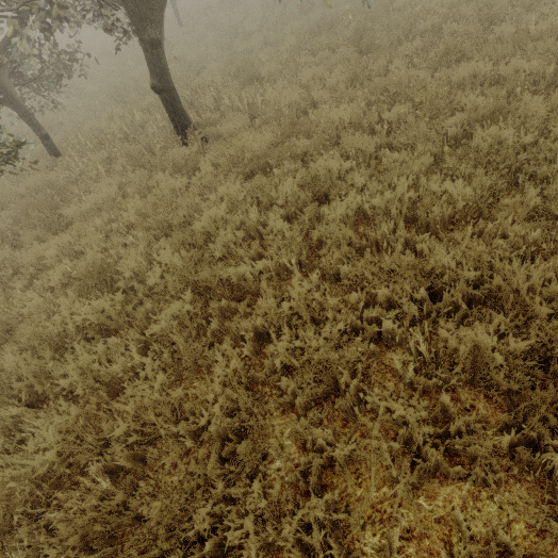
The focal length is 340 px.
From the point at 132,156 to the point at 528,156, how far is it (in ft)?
25.2

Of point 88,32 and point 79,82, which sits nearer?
point 79,82

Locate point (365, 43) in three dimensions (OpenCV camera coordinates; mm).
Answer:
(2196, -5860, 8668)

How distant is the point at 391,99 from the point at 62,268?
6486 millimetres

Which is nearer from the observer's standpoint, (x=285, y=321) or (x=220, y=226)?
(x=285, y=321)

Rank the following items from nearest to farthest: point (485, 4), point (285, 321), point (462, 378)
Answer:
point (462, 378), point (285, 321), point (485, 4)

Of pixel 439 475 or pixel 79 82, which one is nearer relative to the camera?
pixel 439 475

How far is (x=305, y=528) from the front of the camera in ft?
7.77

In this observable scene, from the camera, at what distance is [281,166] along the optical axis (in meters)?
5.74

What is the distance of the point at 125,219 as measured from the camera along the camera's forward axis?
19.3ft

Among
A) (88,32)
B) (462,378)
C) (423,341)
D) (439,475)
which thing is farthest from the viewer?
(88,32)

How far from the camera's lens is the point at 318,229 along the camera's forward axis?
424cm

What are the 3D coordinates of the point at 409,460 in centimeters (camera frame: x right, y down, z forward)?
(96, 134, 238)

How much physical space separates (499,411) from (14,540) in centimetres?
410

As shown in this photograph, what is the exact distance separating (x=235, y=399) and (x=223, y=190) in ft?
11.6

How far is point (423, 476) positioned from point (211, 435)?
176 cm

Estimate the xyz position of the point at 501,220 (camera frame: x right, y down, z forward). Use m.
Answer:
(2.40, -0.62, 3.55)

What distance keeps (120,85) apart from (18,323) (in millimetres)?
12161

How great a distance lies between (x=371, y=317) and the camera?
3438mm

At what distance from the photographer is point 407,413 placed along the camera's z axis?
8.99ft

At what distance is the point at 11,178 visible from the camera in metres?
9.93

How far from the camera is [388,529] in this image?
2341mm

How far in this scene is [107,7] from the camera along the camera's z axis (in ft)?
30.6
